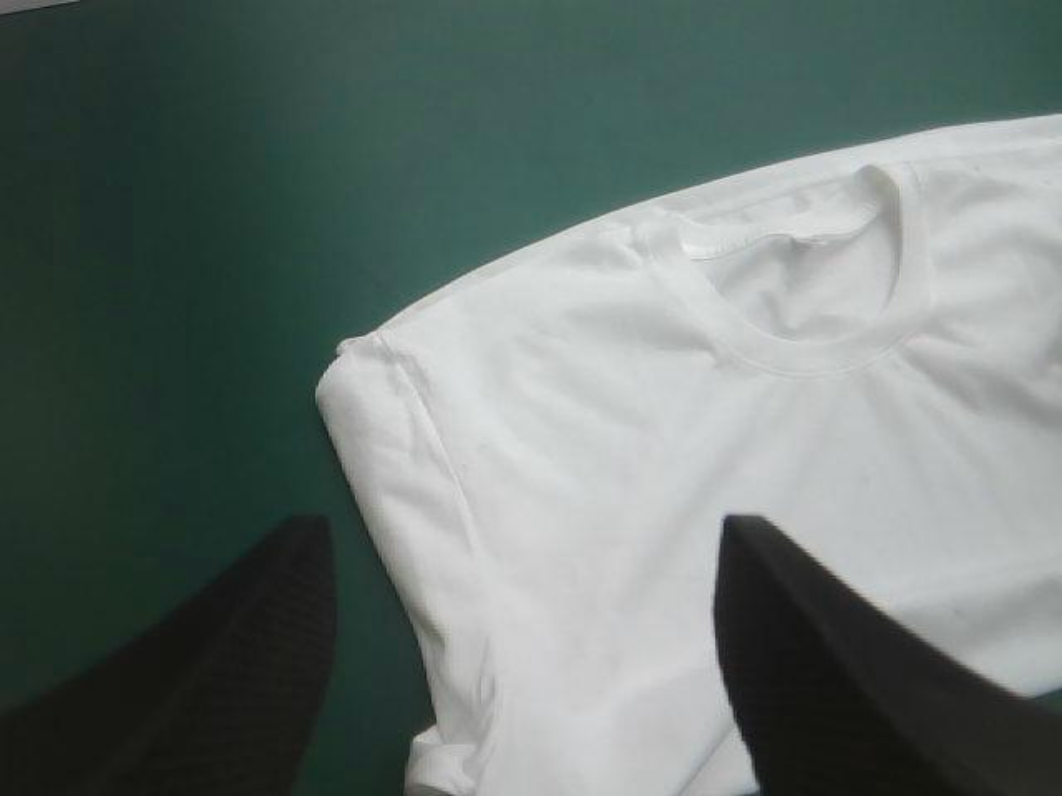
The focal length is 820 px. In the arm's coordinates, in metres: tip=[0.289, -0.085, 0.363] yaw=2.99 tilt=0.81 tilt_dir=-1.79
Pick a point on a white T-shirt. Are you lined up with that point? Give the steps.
White T-shirt: pixel (813, 344)
Spot straight below the gripper: (494, 687)
Offset right in the image ≈ 0.175 m
Offset up in the image ≈ 0.171 m
Image right, in the arm's axes = (cos(yaw), sin(yaw)) = (cos(2.99), sin(2.99)) = (-0.989, 0.151)
Image up, in the arm's axes = (-sin(yaw), cos(yaw)) = (-0.151, -0.989)
Move = offset right × image right + offset up × image up = 0.175 × (-0.989, 0.151) + 0.171 × (-0.151, -0.989) = (-0.199, -0.143) m
New position = tip + move = (0.289, -0.085) + (-0.199, -0.143) = (0.090, -0.228) m
Distance to move = √((-0.199)² + (-0.143)²) = 0.245 m
Lined up (within 0.02 m)? 0.245 ≥ 0.02, so no
